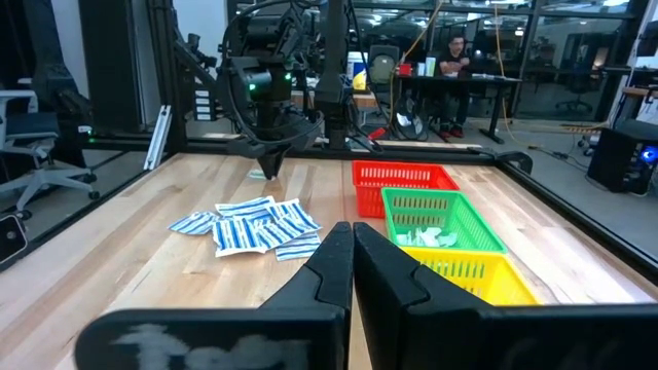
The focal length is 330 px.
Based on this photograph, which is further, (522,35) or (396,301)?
(522,35)

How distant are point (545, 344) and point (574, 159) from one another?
4301 millimetres

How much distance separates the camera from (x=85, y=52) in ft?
11.279

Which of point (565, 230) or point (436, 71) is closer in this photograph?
point (565, 230)

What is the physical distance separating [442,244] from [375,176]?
18.4cm

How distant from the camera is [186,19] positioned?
3404mm

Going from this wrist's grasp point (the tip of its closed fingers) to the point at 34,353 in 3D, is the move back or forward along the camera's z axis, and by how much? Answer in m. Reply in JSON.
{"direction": "forward", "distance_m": 0.157}

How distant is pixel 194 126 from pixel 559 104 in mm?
4932

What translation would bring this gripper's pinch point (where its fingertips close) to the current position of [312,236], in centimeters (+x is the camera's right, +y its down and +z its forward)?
(-3.1, 5.2, 33.1)

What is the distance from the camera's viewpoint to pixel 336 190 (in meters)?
0.598

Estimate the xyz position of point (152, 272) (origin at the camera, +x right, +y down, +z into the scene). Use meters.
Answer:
(-0.190, 0.098, 0.363)

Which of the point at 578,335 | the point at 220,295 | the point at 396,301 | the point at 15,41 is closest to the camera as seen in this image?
the point at 578,335

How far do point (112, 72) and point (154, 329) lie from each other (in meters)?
4.281

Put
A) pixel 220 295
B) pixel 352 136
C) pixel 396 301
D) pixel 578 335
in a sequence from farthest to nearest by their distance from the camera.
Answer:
pixel 352 136
pixel 220 295
pixel 396 301
pixel 578 335

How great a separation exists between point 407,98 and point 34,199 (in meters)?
3.698

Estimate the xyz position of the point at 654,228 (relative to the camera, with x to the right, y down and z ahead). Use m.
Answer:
(2.148, 0.303, 2.181)

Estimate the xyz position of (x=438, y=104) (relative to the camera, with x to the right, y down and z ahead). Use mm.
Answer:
(1379, -972, 4152)

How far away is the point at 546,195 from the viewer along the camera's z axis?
58.2cm

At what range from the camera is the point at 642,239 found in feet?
6.697

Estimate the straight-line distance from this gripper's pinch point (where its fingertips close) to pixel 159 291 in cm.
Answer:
30.6

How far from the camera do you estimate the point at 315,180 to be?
637 mm

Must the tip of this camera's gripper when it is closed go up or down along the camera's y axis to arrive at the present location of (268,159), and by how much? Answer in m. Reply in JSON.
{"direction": "up", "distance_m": 0.059}

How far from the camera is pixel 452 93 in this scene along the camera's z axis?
4098mm

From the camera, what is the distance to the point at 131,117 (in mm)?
3627

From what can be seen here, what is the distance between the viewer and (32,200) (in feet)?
7.446

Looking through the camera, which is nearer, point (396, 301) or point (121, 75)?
point (396, 301)

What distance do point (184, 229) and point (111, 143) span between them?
1.538 feet
